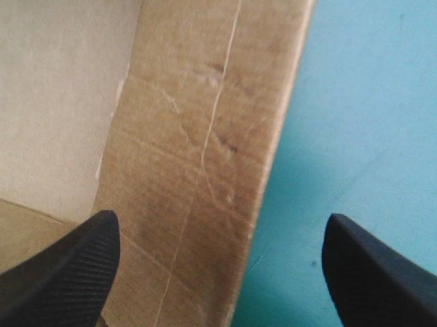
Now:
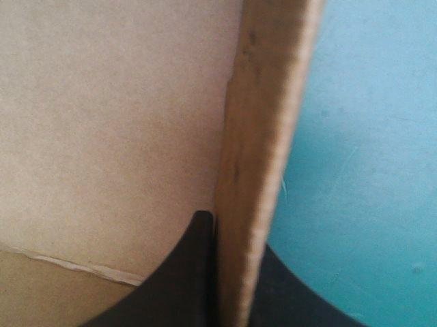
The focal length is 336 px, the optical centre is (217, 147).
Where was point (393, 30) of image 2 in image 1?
[302, 99]
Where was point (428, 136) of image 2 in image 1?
[321, 168]
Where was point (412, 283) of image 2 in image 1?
[308, 274]
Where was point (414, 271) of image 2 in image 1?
[309, 265]
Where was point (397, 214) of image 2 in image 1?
[299, 220]
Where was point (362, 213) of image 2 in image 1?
[276, 216]
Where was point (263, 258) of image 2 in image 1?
on the gripper
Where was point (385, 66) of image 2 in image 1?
[296, 120]
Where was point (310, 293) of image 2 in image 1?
on the gripper
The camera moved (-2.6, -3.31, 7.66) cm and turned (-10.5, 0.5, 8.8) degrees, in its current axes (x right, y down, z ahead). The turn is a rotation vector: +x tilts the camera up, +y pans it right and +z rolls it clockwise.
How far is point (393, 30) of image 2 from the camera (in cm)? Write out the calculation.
Same point in image 1: (302, 99)
Lens distortion: small
With the camera's turn undone = (302, 99) rotated by (10.5, -0.5, -8.8) degrees = (289, 21)
Disparity in x = 289 − 393 = -104 px
Pixels from centre = 289 − 217 = 72 px
Depth = (focal length × move right − pixels from centre × move ahead) / disparity = (336 × (-2.6) − 72 × 7.66) / (-104) = (-873.6 − 551.52) / (-104) = -1425.12 / (-104) = 13.7 cm
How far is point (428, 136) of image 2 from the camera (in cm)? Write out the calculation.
Same point in image 1: (321, 168)
Lens distortion: small
With the camera's turn undone = (321, 168) rotated by (10.5, -0.5, -8.8) degrees = (316, 90)
Disparity in x = 316 − 428 = -112 px
Pixels from centre = 316 − 217 = 99 px
Depth = (focal length × move right − pixels from centre × move ahead) / disparity = (336 × (-2.6) − 99 × 7.66) / (-112) = (-873.6 − 758.34) / (-112) = -1631.94 / (-112) = 14.6 cm
